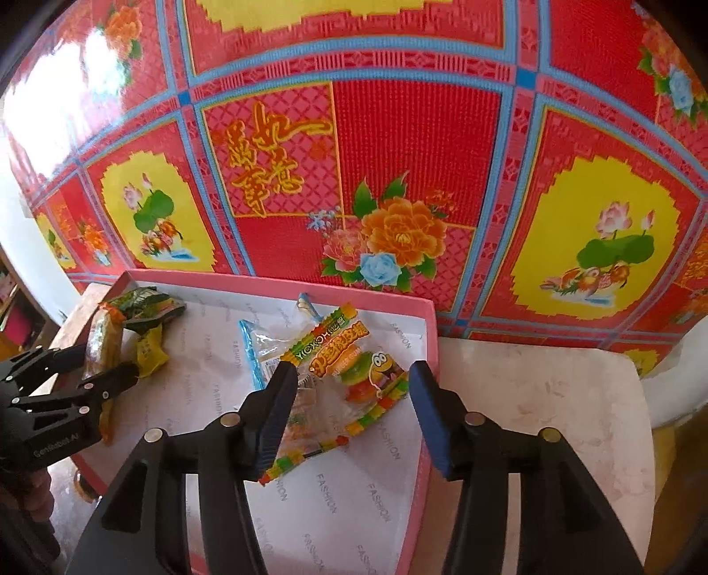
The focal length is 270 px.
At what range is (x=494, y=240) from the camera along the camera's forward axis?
118 millimetres

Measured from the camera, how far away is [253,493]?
0.357 ft

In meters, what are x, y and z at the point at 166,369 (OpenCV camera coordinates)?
(-0.137, 0.053, 0.159)

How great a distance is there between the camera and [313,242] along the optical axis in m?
0.144

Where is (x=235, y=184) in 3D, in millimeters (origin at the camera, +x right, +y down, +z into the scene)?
(-62, -58, 122)

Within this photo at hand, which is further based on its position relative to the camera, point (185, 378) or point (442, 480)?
point (185, 378)

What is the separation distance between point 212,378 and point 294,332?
0.069 meters

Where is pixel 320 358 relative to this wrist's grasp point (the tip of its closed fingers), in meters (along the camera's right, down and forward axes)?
(-0.019, -0.005, 0.007)

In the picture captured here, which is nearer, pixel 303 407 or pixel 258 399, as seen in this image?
pixel 258 399

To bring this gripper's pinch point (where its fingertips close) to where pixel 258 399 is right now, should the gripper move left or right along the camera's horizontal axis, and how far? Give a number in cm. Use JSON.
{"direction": "left", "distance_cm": 3.4}

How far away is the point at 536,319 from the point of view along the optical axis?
15.0cm

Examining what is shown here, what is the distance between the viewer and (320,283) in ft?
0.548

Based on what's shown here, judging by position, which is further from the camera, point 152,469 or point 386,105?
point 386,105

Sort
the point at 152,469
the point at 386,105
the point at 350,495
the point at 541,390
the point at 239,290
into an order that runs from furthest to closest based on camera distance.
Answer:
the point at 239,290, the point at 541,390, the point at 350,495, the point at 386,105, the point at 152,469

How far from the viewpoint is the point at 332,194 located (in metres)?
0.120

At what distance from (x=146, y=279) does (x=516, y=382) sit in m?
0.309

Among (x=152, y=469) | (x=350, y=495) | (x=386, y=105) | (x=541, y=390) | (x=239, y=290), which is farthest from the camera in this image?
(x=239, y=290)

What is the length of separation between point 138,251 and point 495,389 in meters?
0.292

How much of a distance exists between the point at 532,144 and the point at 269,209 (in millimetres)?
127

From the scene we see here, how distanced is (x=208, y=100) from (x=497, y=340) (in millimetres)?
227

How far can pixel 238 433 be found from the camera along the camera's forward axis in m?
0.068

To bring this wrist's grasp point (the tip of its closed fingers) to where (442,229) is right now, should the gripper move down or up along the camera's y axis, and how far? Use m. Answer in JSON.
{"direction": "up", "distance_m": 0.069}

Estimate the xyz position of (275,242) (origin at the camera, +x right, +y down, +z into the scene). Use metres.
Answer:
(-0.045, -0.031, 0.148)

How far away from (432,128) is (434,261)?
0.228 feet

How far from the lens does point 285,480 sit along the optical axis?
0.115 m

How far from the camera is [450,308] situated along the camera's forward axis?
16.1 cm

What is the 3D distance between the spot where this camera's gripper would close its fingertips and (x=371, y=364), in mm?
11
